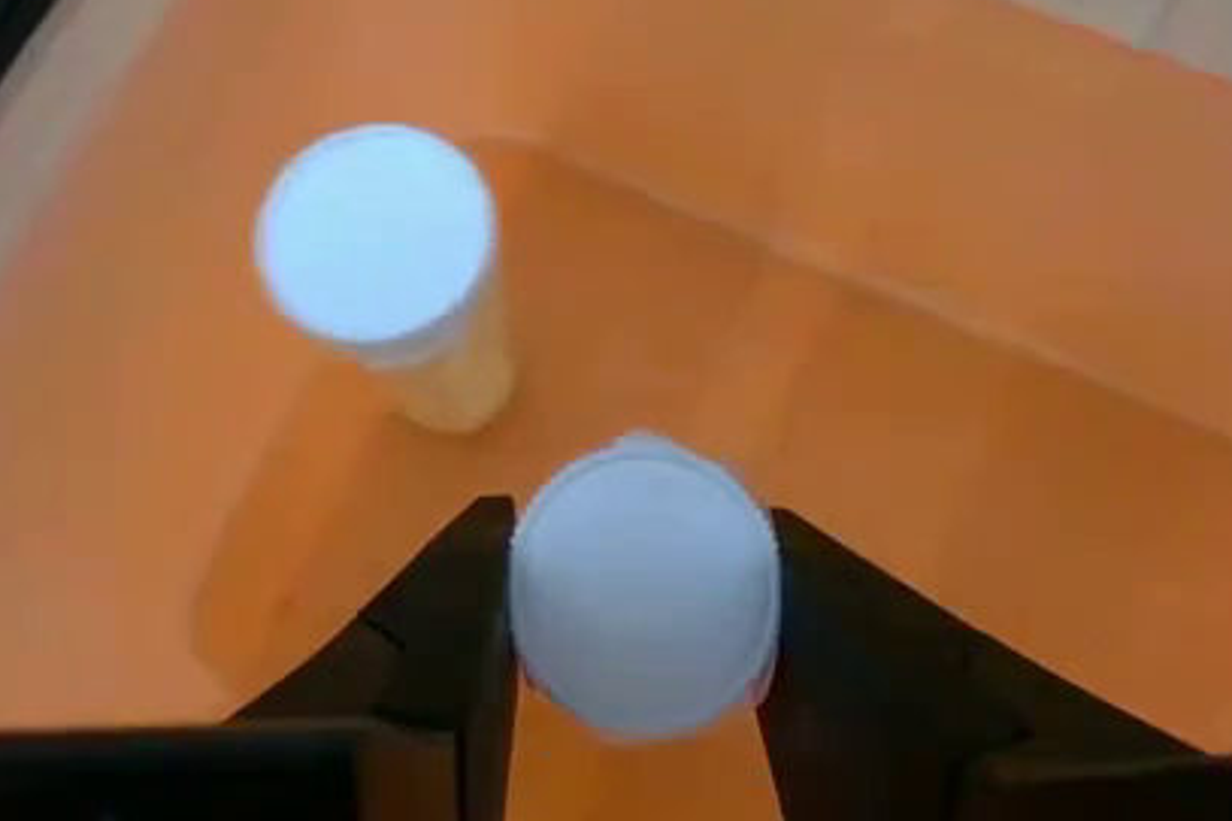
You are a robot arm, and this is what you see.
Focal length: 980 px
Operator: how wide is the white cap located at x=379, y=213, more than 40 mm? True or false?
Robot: False
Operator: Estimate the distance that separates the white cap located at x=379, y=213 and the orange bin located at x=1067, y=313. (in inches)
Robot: About 4.8 in
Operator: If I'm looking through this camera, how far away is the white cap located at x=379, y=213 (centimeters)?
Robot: About 10.2 cm
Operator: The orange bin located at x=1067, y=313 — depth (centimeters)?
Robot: About 16.5 cm
